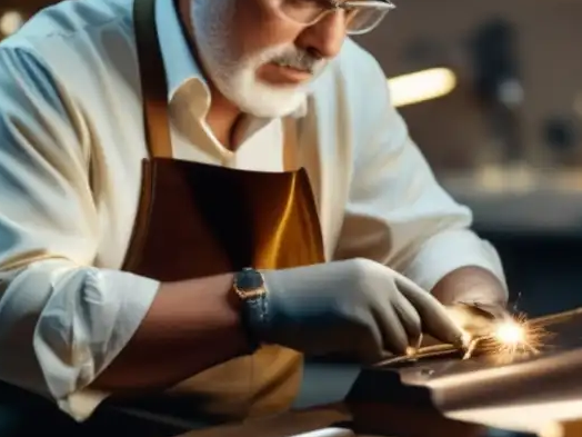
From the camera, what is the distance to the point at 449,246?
2560mm

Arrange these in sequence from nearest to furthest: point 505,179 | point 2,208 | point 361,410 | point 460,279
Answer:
point 361,410, point 2,208, point 460,279, point 505,179

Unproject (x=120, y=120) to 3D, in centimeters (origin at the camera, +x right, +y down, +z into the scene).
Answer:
(-24, -14, 230)

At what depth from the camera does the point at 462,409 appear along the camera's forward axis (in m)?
1.65

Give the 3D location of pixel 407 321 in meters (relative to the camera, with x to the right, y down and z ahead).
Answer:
(0.14, 0.12, 1.90)

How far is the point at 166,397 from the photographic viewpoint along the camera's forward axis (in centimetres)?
228

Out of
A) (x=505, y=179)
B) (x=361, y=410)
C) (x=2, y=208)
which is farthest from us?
(x=505, y=179)

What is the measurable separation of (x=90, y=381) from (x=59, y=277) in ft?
0.45

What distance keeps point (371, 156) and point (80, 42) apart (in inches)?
22.5

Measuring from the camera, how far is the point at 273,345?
2113mm

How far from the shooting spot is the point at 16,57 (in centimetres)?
222

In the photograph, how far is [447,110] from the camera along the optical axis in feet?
32.1

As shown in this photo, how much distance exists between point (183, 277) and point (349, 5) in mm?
466

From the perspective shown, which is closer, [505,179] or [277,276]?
[277,276]

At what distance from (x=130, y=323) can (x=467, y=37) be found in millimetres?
8133

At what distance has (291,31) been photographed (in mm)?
2201

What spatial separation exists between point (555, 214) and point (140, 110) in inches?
181

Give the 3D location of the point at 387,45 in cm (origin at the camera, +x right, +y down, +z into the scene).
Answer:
(60, -108, 1006)

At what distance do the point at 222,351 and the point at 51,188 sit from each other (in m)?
0.34

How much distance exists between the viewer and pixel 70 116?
2.22 meters

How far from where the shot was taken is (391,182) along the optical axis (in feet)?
8.71

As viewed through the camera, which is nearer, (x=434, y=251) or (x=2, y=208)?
(x=2, y=208)

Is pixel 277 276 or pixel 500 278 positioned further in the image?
pixel 500 278
